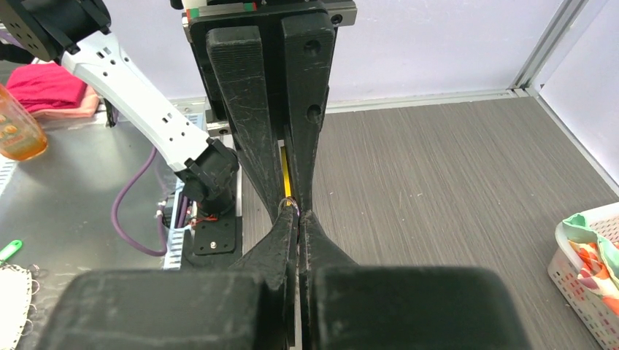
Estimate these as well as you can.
In this image, the depth of the spot at (225, 176) is roughly 47.9 centimetres.
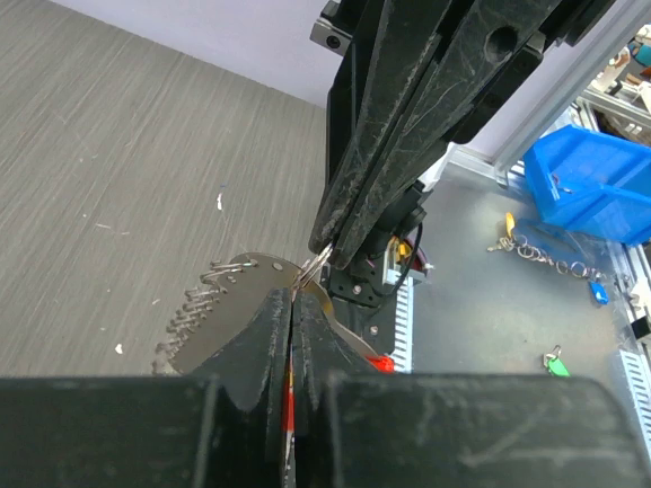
In this image, the depth of the spot at (31, 214) is roughly 52.4 centimetres.
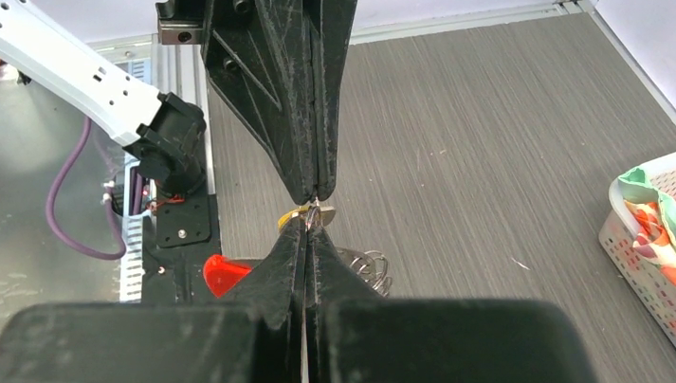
In this image, the depth of the spot at (621, 253) is roughly 51.2 centimetres.
